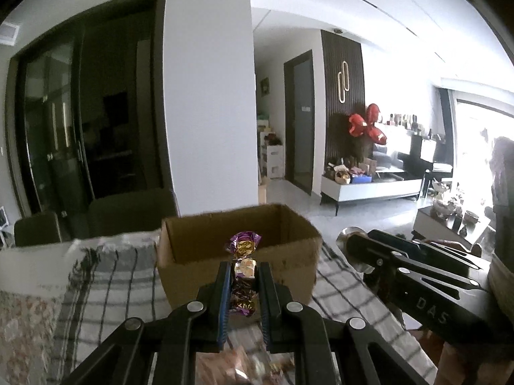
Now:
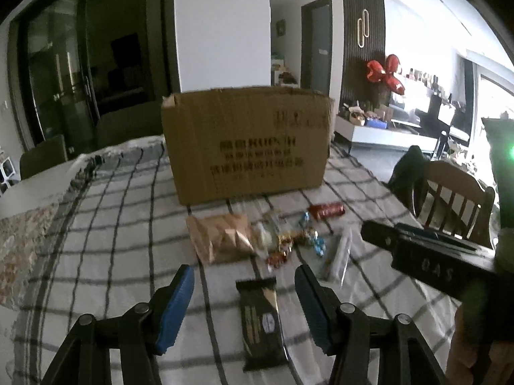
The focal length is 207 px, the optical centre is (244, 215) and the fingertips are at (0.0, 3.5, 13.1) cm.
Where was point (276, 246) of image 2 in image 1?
[268, 374]
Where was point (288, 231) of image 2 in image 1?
[278, 360]
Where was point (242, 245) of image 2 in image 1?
[240, 379]
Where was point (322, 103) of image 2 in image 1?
[309, 247]
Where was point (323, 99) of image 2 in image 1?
[311, 241]
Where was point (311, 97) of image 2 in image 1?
[299, 243]
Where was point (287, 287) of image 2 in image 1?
out of view
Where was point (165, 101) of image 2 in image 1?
[160, 251]
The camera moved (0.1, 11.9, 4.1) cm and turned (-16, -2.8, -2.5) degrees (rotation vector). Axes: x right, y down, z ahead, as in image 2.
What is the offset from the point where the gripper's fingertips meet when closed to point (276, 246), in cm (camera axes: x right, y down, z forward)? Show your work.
Same point in image 1: (268, 374)
Lens distortion: too large to triangulate
Depth by eye ≈ 23.0 cm
Right of the camera ≈ 3.7 cm
Down from the camera ≈ 3.5 cm
From the fingertips = (right, down, depth) - fingertips = (3.7, 3.5, 23.0) - (0.0, 3.5, 13.1) = (3.7, 0.0, 9.9) cm
Between the fingers? no
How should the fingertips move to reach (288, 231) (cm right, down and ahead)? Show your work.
Same point in image 1: (278, 360)
Lens distortion: too large to triangulate
Depth by eye ≈ 24.9 cm
Right of the camera = (x - centre x) × depth / focal length = (288 - 244) × 24.9 / 207 = 5.3 cm
Down from the camera = (y - centre y) × depth / focal length = (231 - 215) × 24.9 / 207 = 1.9 cm
From the fingertips = (right, down, depth) - fingertips = (5.3, 1.9, 24.9) - (0.0, 3.5, 13.1) = (5.3, -1.6, 11.8) cm
Between the fingers? no
